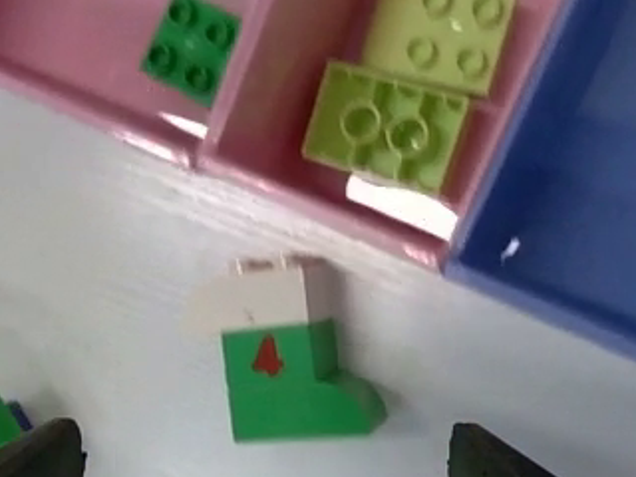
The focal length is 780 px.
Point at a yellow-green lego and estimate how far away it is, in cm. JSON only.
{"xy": [440, 28], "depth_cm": 24.2}
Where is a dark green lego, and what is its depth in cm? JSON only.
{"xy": [187, 56], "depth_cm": 27.0}
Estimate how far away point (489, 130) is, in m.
0.259
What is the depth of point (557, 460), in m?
0.264
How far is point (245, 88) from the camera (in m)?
0.219
